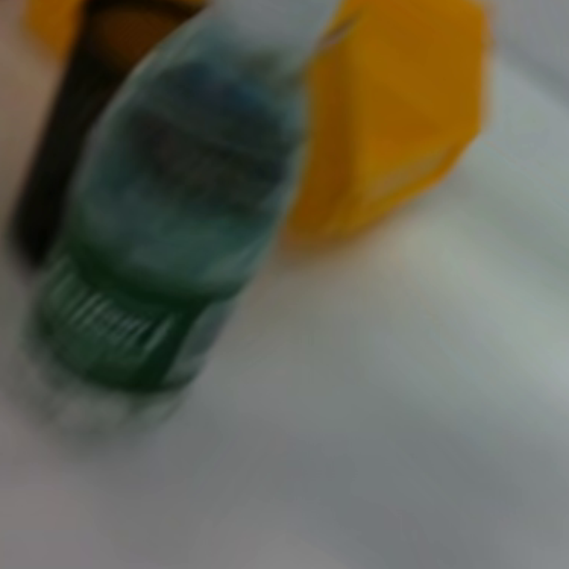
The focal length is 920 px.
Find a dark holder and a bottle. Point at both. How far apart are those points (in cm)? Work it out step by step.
Dark holder: pixel (122, 20), depth ≈ 35.0 cm
Bottle: pixel (182, 190), depth ≈ 25.2 cm
Offset across the image ≈ 8.0 cm
Depth offset = 35.0 - 25.2 = 9.8 cm
Distance = √(offset across the image² + depth offset²) = √(8.0² + 9.8²) = 12.7 cm
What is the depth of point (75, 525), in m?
0.281
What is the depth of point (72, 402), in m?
0.293
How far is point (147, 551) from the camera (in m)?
0.285
